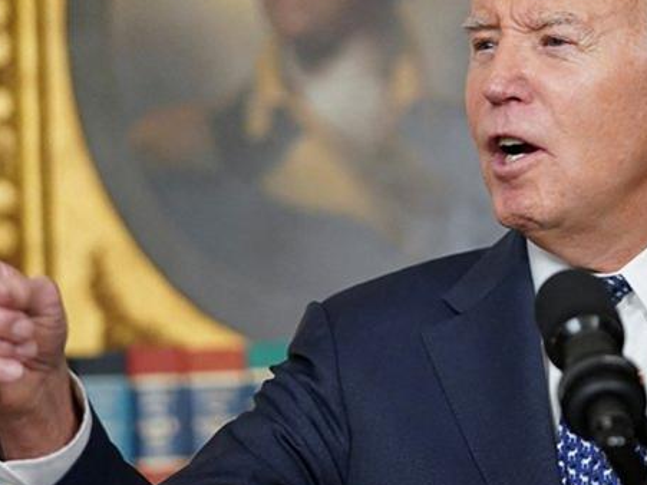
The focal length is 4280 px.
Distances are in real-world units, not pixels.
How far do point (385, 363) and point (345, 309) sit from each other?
0.66ft

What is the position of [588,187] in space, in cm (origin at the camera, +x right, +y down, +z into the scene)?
(35, -7, 560)

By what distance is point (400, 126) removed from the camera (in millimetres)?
11740

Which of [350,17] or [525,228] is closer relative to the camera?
[525,228]

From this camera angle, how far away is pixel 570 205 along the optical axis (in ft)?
18.3

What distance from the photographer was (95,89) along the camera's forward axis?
37.7 feet

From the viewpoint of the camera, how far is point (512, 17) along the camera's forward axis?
5.60m

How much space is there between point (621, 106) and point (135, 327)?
5678mm

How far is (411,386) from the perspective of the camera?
5.54 metres

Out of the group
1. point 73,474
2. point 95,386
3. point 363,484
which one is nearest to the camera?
point 73,474

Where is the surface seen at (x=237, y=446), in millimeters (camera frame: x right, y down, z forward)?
(-107, 254, 5318)

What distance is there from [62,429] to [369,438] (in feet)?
3.26

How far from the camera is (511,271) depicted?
19.1 feet

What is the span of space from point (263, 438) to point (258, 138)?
20.8 ft

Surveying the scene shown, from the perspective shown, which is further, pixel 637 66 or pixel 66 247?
pixel 66 247

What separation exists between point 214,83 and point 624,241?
5946 millimetres

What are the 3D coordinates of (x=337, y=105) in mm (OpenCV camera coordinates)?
(39, -375, 11709)

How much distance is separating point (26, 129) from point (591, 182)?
5.85 metres

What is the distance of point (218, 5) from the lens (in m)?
11.7

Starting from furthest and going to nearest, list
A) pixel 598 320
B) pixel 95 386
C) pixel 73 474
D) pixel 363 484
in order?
pixel 95 386
pixel 363 484
pixel 73 474
pixel 598 320

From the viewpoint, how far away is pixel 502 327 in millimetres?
5656

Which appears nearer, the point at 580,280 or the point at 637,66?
the point at 580,280

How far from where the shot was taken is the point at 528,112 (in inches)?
218
